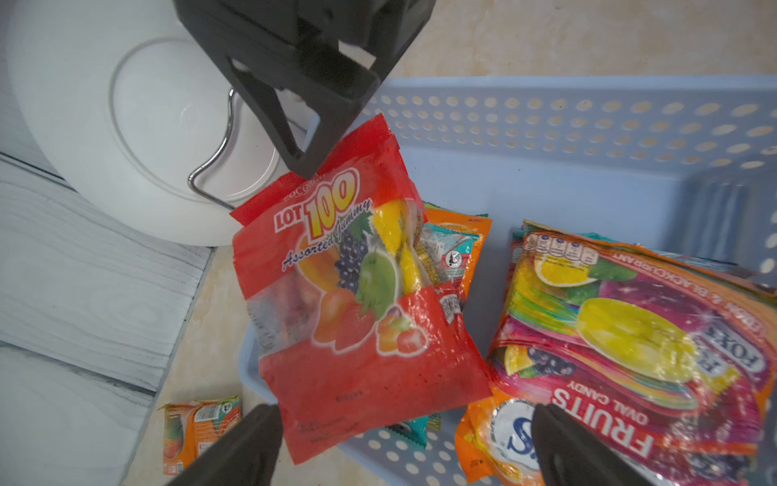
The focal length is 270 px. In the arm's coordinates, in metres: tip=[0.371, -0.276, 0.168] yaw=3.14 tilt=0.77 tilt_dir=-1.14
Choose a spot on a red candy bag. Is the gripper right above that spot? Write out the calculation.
Red candy bag: pixel (368, 360)
Where the gripper would land: (430, 384)
Error right in the image ≈ -0.029 m
Error up in the image ≈ 0.011 m
Image right, in the arm's axes = (cos(yaw), sin(yaw)) = (cos(3.14), sin(3.14)) = (-1.000, 0.002)
Image up, in the arm's axes = (-sin(yaw), cos(yaw)) = (-0.002, -1.000)
Move = error right × image right + error up × image up = -0.029 × (-1.000, 0.002) + 0.011 × (-0.002, -1.000) = (0.029, -0.011) m
Goal = tip + move = (0.371, -0.276) + (0.029, -0.011) = (0.400, -0.287) m
Length of the move = √(0.029² + (-0.011)²) = 0.031 m
Lined up (within 0.02 m)? 0.031 ≥ 0.02, so no
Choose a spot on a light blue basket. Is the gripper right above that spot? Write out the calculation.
Light blue basket: pixel (643, 160)
Where the gripper would land: (430, 384)
Error right in the image ≈ 0.135 m
Error up in the image ≈ 0.130 m
Image right, in the arm's axes = (cos(yaw), sin(yaw)) = (cos(3.14), sin(3.14)) = (-1.000, 0.002)
Image up, in the arm's axes = (-sin(yaw), cos(yaw)) = (-0.002, -1.000)
Move = error right × image right + error up × image up = 0.135 × (-1.000, 0.002) + 0.130 × (-0.002, -1.000) = (-0.135, -0.130) m
Goal = tip + move = (0.371, -0.276) + (-0.135, -0.130) = (0.236, -0.406) m
Length of the move = √((-0.135)² + (-0.130)²) = 0.187 m
Lined up (within 0.02 m)? 0.187 ≥ 0.02, so no
